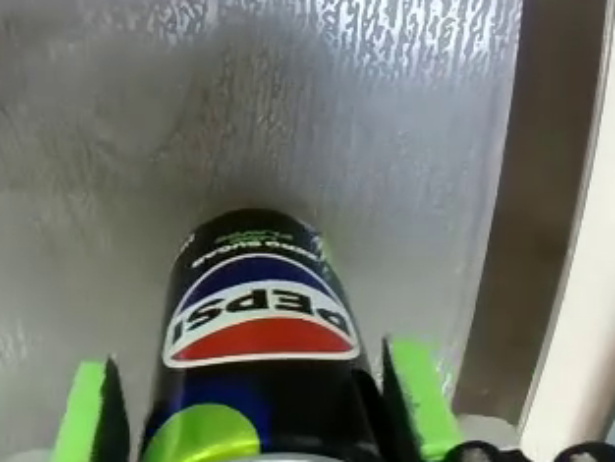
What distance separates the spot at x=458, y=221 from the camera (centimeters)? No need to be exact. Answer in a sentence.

I'd estimate 22 centimetres.

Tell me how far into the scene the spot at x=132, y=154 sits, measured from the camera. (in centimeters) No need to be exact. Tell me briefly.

21 centimetres.

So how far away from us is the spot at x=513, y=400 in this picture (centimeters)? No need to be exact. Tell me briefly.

Looks like 23 centimetres.

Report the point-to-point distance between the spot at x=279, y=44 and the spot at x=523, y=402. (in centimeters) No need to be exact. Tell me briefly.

Around 14 centimetres, point to point.

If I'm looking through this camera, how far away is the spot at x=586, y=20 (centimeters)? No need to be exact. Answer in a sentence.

Its depth is about 19 centimetres.

